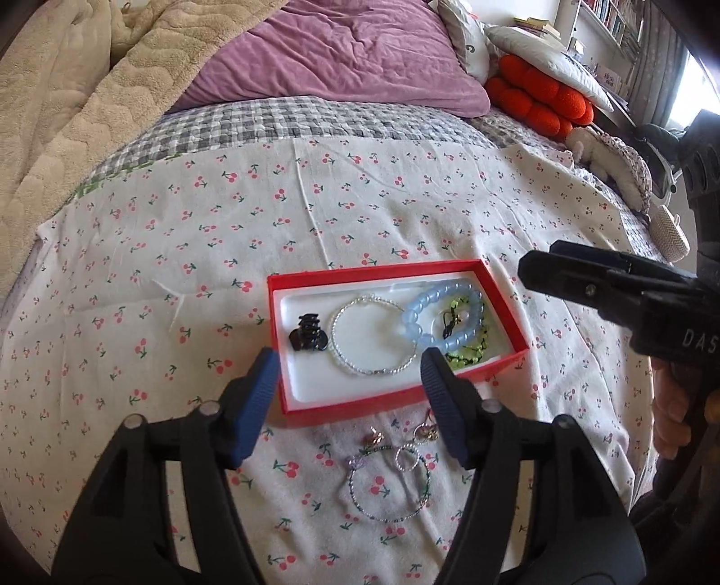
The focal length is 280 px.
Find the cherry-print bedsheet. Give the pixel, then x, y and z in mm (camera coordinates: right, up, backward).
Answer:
[135, 315], at (-189, -28, -193)

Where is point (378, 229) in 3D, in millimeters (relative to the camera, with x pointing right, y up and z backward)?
(32, 58, -291)

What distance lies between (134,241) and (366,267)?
0.24 meters

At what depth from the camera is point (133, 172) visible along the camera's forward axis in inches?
9.84

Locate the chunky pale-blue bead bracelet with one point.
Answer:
(432, 322)

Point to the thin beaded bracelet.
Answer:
(389,488)

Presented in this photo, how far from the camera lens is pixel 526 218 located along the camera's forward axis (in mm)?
349

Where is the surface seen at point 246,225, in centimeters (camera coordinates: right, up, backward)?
(-10.6, 6.0, -27.0)

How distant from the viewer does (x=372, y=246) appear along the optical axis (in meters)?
0.28

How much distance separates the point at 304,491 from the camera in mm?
147

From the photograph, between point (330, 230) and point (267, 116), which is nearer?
point (330, 230)

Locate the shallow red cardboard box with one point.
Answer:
(500, 367)

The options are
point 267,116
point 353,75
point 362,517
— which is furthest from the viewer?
point 353,75

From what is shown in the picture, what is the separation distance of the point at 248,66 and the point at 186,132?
216mm

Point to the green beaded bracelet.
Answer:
[473,356]

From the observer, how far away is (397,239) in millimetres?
289

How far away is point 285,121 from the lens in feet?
1.12

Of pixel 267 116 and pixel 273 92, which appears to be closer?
pixel 267 116

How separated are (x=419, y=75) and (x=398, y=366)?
2.122ft

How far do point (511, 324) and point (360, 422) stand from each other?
0.14 m

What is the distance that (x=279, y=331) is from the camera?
6.78 inches

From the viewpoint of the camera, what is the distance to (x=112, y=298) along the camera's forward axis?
0.632ft
